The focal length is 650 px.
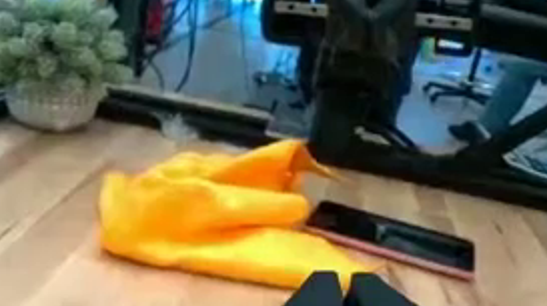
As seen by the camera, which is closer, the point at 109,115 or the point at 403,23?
the point at 403,23

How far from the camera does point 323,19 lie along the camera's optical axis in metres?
0.60

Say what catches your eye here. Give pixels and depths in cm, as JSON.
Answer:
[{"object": "crumpled microfiber cloth", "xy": [211, 223], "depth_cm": 50.1}, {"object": "phone", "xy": [391, 243], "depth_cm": 57.1}]

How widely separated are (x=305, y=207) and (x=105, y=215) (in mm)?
162

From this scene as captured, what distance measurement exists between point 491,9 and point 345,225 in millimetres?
578

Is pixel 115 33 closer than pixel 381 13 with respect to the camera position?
No

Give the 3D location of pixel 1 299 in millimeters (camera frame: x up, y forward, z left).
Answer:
(-92, 405, 171)

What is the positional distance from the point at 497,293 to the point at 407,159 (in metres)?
0.27

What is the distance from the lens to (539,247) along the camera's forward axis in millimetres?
647

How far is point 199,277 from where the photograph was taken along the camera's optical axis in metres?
0.47

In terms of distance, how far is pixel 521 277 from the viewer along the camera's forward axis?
568 mm

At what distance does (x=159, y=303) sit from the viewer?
0.43 metres

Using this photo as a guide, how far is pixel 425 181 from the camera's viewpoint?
77.4 cm

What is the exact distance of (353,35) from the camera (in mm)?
565

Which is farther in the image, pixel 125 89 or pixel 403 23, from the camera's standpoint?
pixel 125 89

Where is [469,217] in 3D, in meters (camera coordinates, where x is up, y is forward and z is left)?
(-0.070, 0.693, -0.213)

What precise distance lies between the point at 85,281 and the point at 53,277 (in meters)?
0.02

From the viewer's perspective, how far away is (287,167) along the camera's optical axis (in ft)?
1.83
